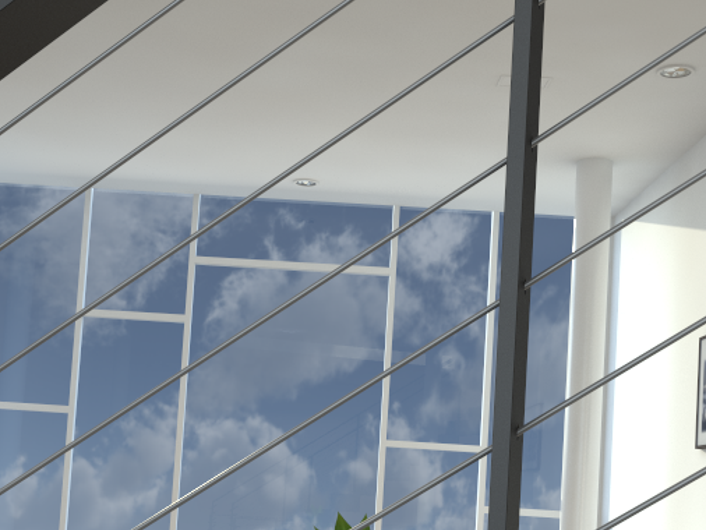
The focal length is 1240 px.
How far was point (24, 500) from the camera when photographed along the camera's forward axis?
19.6ft

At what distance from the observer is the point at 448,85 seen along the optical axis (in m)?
4.52

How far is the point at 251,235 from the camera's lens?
6.27m

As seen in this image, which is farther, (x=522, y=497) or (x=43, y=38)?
(x=522, y=497)

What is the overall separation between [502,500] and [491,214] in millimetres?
5851

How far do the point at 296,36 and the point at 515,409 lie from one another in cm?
21

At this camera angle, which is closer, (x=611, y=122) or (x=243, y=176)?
(x=611, y=122)

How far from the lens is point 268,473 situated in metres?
6.04

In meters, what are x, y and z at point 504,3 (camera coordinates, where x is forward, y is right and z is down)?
(3.79, 0.44, -0.76)

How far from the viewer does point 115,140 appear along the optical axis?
212 inches

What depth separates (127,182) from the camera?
609cm

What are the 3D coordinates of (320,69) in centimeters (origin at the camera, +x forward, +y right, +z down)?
(441, -12, -68)

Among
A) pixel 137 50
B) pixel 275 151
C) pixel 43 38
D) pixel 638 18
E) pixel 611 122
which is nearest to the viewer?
pixel 43 38

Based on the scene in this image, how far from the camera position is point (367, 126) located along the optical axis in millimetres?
5025

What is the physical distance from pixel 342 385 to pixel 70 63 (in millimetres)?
2339

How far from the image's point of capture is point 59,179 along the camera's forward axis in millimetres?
6101

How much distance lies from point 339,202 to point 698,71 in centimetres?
239

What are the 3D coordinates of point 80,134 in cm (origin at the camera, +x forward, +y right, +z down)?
(533, -117, -56)

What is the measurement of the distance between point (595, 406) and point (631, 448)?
581 mm

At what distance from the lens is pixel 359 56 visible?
4.27 meters

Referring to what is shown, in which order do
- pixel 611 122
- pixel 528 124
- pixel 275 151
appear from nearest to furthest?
pixel 528 124 < pixel 611 122 < pixel 275 151

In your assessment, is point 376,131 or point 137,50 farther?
point 376,131

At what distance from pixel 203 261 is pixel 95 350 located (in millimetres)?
701
